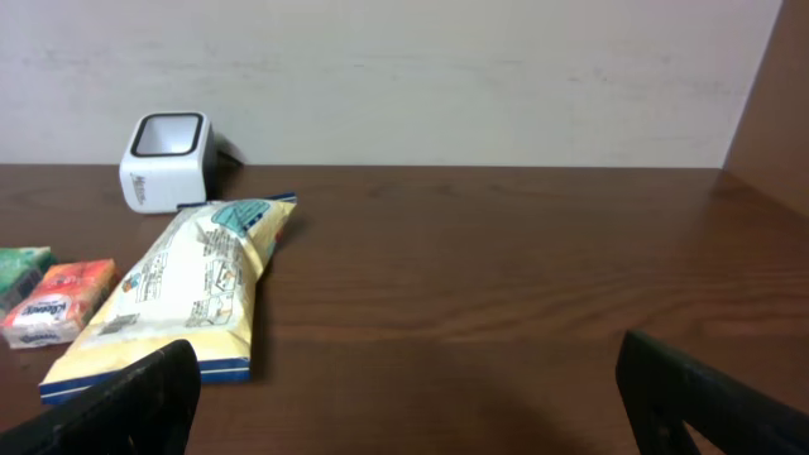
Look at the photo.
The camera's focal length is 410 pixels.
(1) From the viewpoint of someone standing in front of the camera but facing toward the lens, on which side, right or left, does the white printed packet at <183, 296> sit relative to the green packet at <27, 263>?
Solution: left
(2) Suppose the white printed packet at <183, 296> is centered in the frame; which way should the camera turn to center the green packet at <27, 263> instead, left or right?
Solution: left
